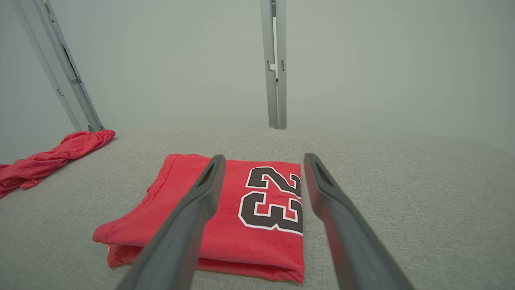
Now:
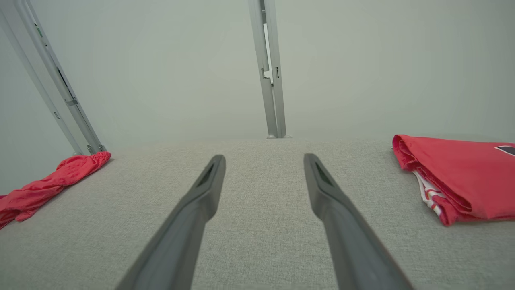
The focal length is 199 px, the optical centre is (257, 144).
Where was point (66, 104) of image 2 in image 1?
[70, 83]
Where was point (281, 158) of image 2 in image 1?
[281, 147]
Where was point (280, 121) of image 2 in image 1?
[281, 115]
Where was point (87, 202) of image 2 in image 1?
[92, 175]
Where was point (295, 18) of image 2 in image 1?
[305, 13]
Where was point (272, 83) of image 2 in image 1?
[276, 76]
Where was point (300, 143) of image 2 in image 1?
[300, 134]
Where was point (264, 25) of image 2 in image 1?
[274, 18]
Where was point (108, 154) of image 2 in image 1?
[113, 133]
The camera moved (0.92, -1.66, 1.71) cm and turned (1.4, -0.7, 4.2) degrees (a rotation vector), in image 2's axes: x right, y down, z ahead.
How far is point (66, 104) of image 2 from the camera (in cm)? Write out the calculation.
Match in image 1: (70, 83)
Lens distortion: too large to triangulate
Depth by eye ≈ 99.7 cm
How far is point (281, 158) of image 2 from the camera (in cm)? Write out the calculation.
Match in image 1: (281, 147)
Lens distortion: small
Corrected for the turn = (281, 147) rotated by (-1.4, 0.7, -4.2) degrees = (284, 150)
Disparity in y = 150 - 158 = -8 px, too small to triangulate
Depth by eye ≈ 39.0 cm
